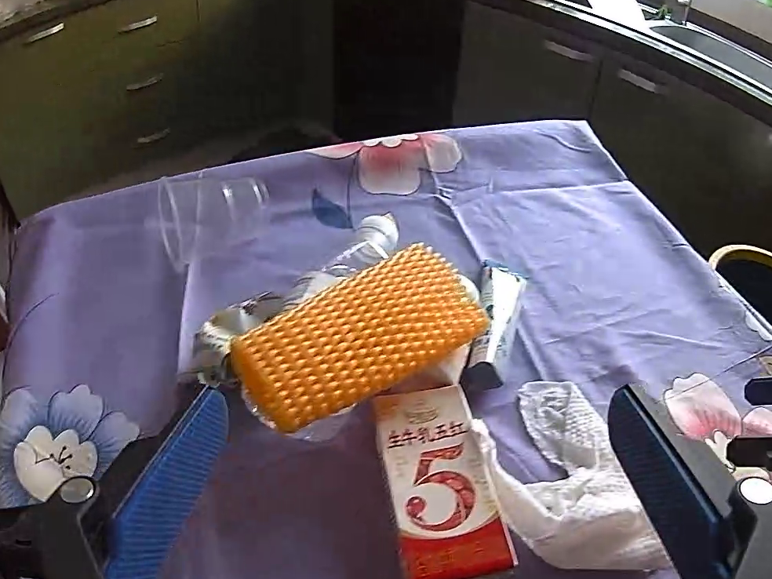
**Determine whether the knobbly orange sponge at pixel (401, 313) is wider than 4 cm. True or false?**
true

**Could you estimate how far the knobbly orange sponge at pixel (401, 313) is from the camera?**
It's 25.9 cm away.

